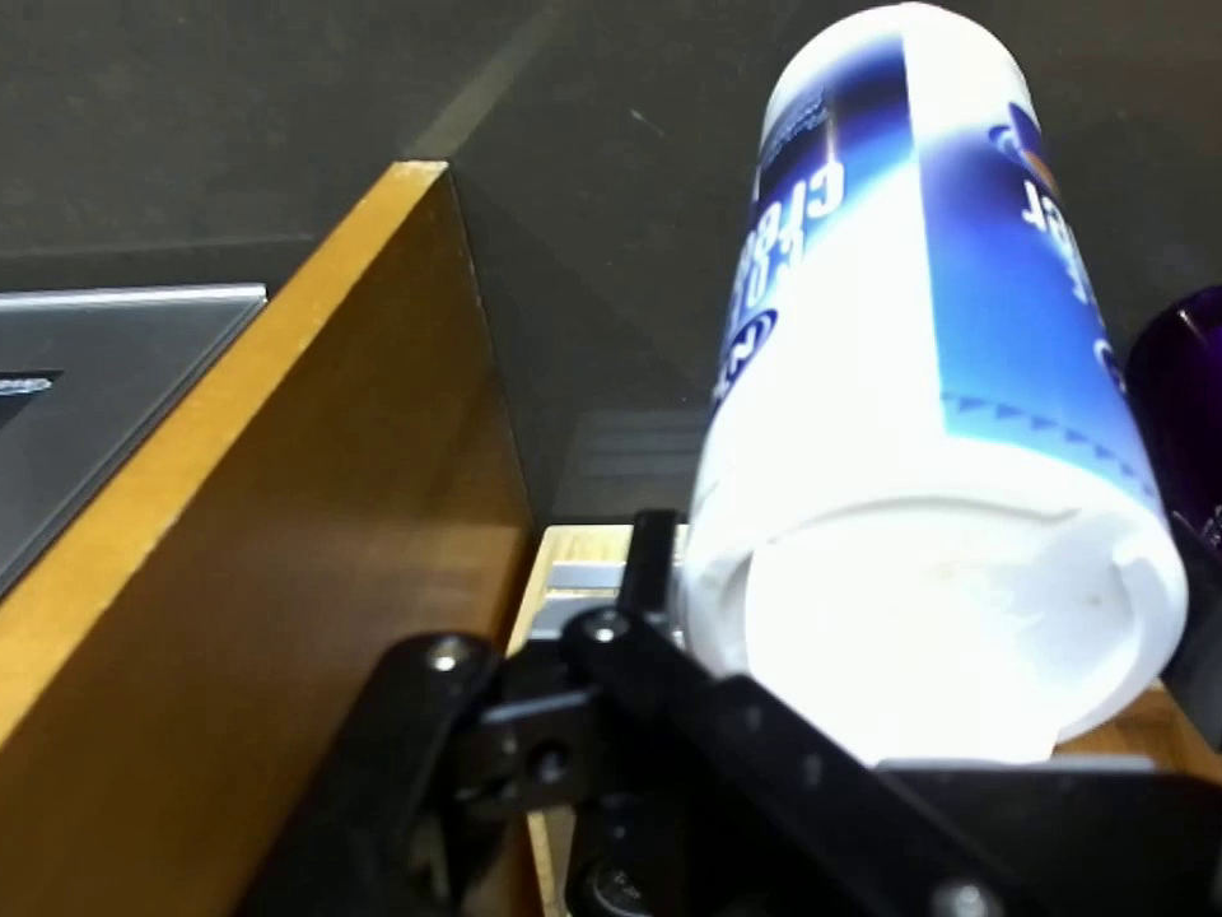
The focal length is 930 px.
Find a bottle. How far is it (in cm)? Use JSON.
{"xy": [931, 577], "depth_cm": 13.3}
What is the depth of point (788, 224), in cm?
18.3
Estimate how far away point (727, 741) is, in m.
0.09
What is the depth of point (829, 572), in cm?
13.3
